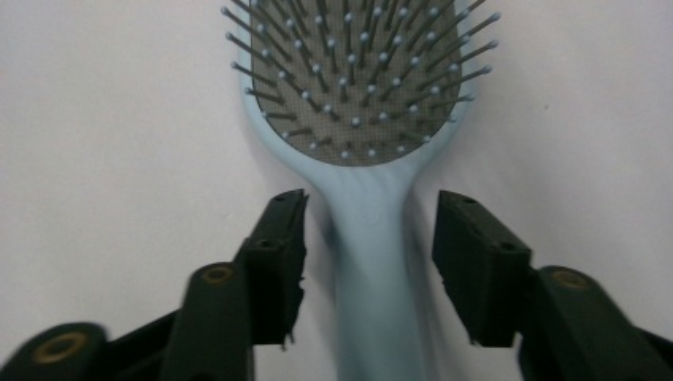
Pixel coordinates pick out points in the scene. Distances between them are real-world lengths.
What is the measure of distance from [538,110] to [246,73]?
0.313ft

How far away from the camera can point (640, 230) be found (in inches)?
4.37

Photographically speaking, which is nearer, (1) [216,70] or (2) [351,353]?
(2) [351,353]

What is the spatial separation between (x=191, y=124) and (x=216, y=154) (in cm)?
1.4

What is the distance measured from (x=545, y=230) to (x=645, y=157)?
0.041 m

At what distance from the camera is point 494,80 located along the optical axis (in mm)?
117

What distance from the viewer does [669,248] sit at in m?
0.110

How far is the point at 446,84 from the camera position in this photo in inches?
3.34

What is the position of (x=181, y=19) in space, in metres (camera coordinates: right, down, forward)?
(-0.055, -0.061, 0.123)

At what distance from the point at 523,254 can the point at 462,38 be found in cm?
5.4

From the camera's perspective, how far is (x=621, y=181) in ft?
0.370

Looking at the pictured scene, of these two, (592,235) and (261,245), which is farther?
(592,235)

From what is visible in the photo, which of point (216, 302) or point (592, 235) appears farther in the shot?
point (592, 235)

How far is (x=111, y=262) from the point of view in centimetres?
11.7

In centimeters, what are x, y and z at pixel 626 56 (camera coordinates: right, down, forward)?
(9.8, -4.5, 11.5)

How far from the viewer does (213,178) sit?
11.8 cm

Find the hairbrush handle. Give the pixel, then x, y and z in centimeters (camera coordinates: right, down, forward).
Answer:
(373, 262), at (0.9, 1.8, 8.5)

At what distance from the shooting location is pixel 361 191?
0.289ft
